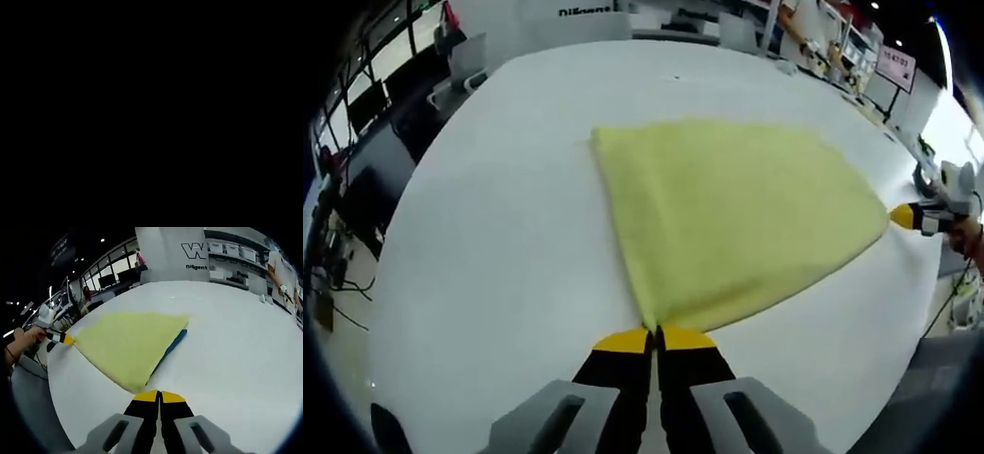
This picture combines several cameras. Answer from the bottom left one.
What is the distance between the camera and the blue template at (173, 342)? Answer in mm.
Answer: 193 millimetres, roughly.
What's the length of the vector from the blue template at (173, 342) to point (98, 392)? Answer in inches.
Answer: approx 6.6 inches
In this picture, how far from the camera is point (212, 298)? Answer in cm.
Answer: Around 36.3 centimetres.
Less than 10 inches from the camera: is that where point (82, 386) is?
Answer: Yes.
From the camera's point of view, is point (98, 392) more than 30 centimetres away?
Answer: No.
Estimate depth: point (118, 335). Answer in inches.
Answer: Close to 9.8 inches.
